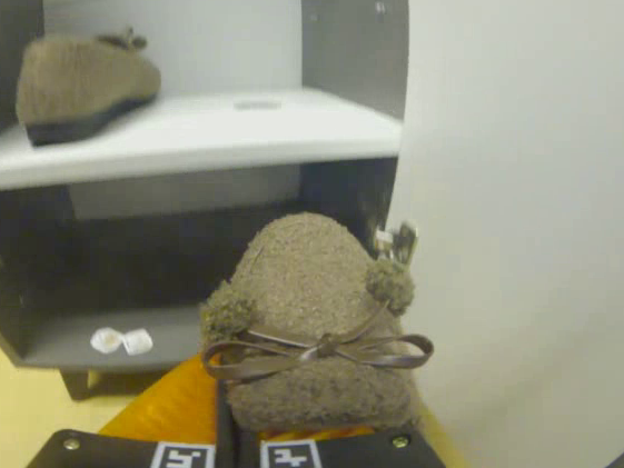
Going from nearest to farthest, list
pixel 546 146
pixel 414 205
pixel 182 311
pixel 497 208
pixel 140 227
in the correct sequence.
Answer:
pixel 546 146, pixel 497 208, pixel 414 205, pixel 182 311, pixel 140 227

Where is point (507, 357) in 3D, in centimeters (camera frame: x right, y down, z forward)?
(12.5, 8.8, 19.1)

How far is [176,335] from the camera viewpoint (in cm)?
30.2

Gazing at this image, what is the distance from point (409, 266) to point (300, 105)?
19.1cm

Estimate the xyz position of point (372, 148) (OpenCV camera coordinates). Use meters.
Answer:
(0.043, -0.066, 0.243)

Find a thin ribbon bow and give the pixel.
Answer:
(316, 351)

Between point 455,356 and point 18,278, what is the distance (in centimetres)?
37.7

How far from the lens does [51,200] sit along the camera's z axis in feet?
1.19

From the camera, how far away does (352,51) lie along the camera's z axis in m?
0.31

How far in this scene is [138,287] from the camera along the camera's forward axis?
35.1 centimetres

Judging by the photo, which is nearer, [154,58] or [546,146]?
[546,146]

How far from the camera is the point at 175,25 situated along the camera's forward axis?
0.36m

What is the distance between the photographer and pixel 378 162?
0.978ft

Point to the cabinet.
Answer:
[144, 92]

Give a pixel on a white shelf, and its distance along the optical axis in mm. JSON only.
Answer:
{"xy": [188, 137], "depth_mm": 206}

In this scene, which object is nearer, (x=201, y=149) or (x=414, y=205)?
(x=201, y=149)

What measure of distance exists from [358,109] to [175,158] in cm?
19.3

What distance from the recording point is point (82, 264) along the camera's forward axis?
1.211ft

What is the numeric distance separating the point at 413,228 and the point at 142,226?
366 millimetres

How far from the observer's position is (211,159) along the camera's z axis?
0.654 ft

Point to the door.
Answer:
(577,159)
